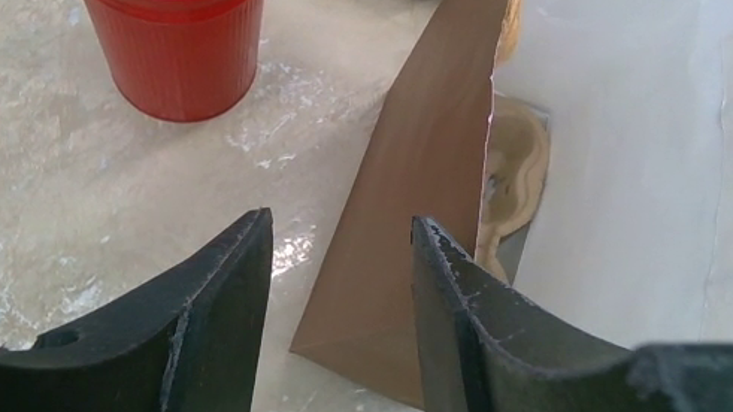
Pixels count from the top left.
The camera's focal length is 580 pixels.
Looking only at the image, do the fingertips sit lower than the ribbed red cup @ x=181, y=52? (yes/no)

Yes

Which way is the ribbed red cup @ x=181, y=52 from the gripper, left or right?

left

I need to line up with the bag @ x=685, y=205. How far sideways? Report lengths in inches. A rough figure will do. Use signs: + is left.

-6

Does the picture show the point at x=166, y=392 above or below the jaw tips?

Below

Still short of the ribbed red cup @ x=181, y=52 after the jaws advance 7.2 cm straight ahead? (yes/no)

Yes

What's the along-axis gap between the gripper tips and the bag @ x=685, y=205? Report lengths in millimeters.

63

